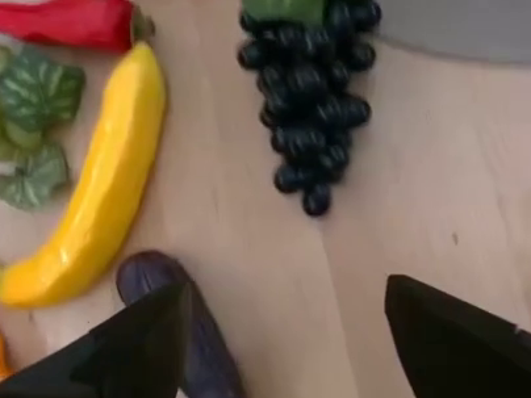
**From what the wrist cam shows, up or down to be dead-on the red chili?**
The gripper should go up.

**Euclidean distance, fingertips → the banana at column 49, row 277?**
I estimate 7.6 inches.

**Give me the fingertip distance to the eggplant at column 150, row 269.**
6.2 inches.

**how far do the fingers have to go forward to get to the red chili**
About 7.3 inches, forward only.

**To get my fingers lined up with the red chili, which way and how far do I move sideways?**
Best guess: 4.4 inches to the left.

